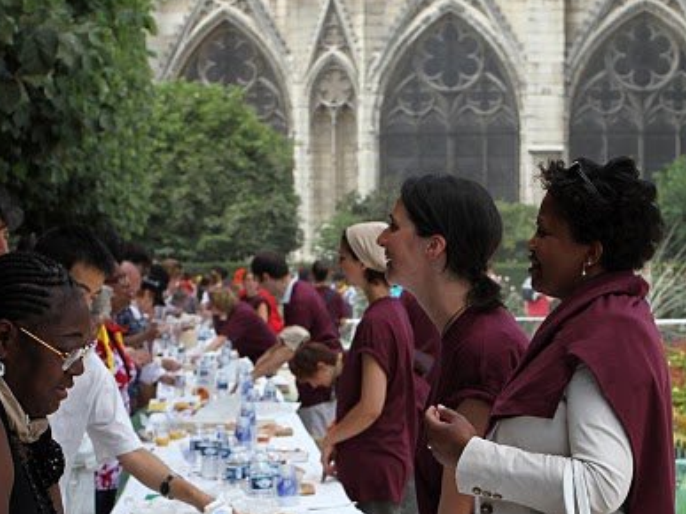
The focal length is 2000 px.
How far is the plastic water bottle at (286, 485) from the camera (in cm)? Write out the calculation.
Endpoints: (286, 460), (286, 505)
True size ≈ 16.1 cm
Apparent size = 505 - 460 = 45 px
Distance from the camera = focal length × true size / apparent size = 2000 × 16.1 / 45 = 715.6 cm
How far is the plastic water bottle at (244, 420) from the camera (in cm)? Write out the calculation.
Endpoints: (249, 382), (242, 449)
True size ≈ 30.7 cm
Apparent size = √((249 - 242)² + (449 - 382)²) = 67 px
Distance from the camera = focal length × true size / apparent size = 2000 × 30.7 / 67 = 916.4 cm
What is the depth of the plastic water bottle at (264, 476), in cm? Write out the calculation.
Endpoints: (263, 452), (263, 500)
True size ≈ 17.3 cm
Apparent size = 500 - 452 = 48 px
Distance from the camera = focal length × true size / apparent size = 2000 × 17.3 / 48 = 720.8 cm
